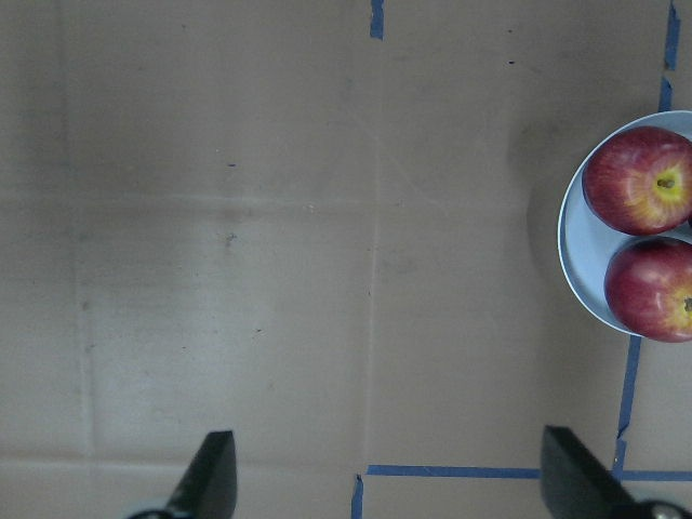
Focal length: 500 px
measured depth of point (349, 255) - 42.1 centimetres
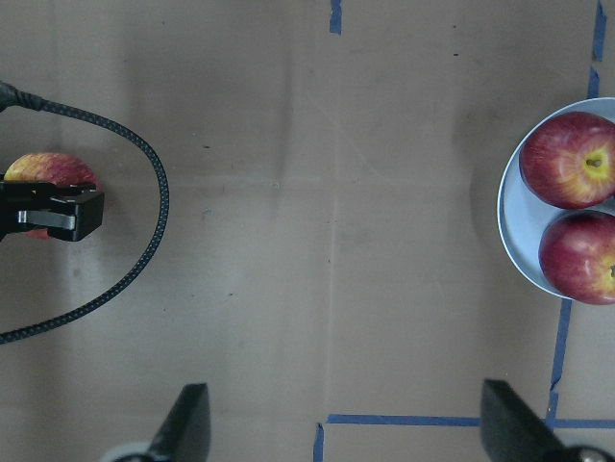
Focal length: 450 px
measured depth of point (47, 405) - 44.8 centimetres
